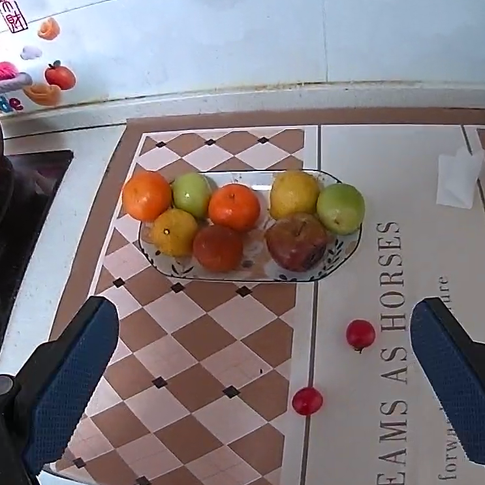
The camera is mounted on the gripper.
Q1. what is distance of the red apple near (x=307, y=399) to the camera
Measure in inches. Format: JSON
A1. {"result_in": 14.3}

Q2. Tell me if the lemon near (x=173, y=232) is wider than 4 in. Format: JSON
A2. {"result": false}

Q3. In the actual world, the red apple near (x=307, y=399) is how far from the lemon near (x=173, y=232) in inches? Format: JSON
A3. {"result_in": 9.4}

